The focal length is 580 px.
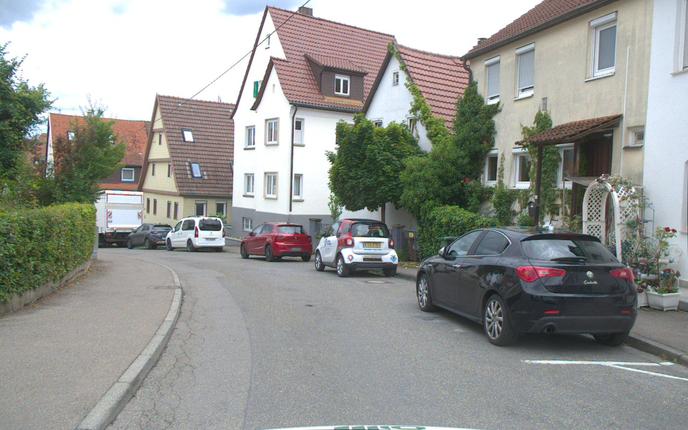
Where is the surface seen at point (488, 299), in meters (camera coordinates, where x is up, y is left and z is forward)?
(-1.10, -1.84, 7.64)

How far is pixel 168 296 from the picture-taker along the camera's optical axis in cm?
1022

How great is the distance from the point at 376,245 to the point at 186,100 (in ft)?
106

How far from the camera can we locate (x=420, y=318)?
911 centimetres

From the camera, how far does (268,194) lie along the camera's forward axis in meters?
32.7

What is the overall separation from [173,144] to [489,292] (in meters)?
37.3

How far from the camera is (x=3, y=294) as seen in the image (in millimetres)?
7468

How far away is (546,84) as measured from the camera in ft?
49.5

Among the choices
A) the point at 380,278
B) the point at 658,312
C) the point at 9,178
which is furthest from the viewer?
the point at 9,178

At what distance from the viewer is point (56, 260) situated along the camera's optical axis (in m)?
9.88

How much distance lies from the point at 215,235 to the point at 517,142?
2008 centimetres

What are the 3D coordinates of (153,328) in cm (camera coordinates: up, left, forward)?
(-139, 243, 717)

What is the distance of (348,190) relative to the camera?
21.9 metres

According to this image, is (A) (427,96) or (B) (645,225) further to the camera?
(A) (427,96)

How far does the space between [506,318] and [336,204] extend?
64.1 feet

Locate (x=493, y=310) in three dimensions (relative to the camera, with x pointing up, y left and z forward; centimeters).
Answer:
(-122, -186, 745)

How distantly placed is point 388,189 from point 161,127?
89.0ft

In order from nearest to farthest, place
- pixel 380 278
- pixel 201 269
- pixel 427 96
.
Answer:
pixel 380 278
pixel 201 269
pixel 427 96

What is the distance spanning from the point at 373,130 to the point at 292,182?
10734 mm

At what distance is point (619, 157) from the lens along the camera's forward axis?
41.4 ft

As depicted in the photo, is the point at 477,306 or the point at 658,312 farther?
the point at 658,312

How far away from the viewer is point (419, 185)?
18315mm

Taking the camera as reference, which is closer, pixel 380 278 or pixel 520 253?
pixel 520 253
